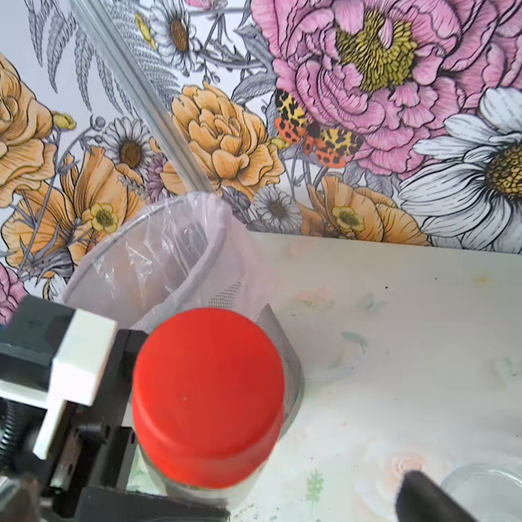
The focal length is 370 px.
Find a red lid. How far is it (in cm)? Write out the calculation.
Location: (211, 431)
Edges: (133, 396), (283, 401)
Size in the image = √((283 - 133)² + (401 - 396)²) = 150 px
Actual size ≈ 6.0 cm
Distance = focal length · actual size / size in the image = 370 · 6.0 / 150 = 14.8 cm
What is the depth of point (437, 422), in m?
0.43
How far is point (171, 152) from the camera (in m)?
0.84
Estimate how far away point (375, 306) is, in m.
0.57
